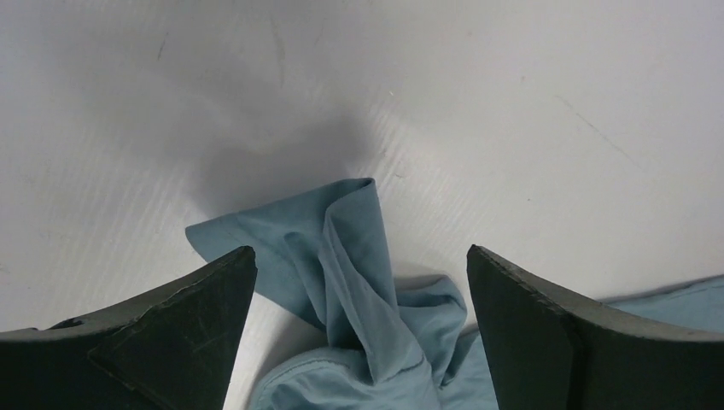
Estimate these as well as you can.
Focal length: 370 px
Q1. Work out how far the spot at (640,181) is from the camera's viewpoint.
A1. approx. 26.5 cm

Q2. Work out how far the spot at (5,257) is from the camera's viewpoint.
A2. approx. 16.7 cm

Q3. Work out how far the spot at (289,59) is from the camera's viewpoint.
A3. approx. 16.6 cm

Q4. Work out how far the spot at (628,74) is from the camera's viewpoint.
A4. approx. 22.2 cm

Q5. Work out how far the spot at (220,167) is from the camera's viewpoint.
A5. approx. 17.7 cm

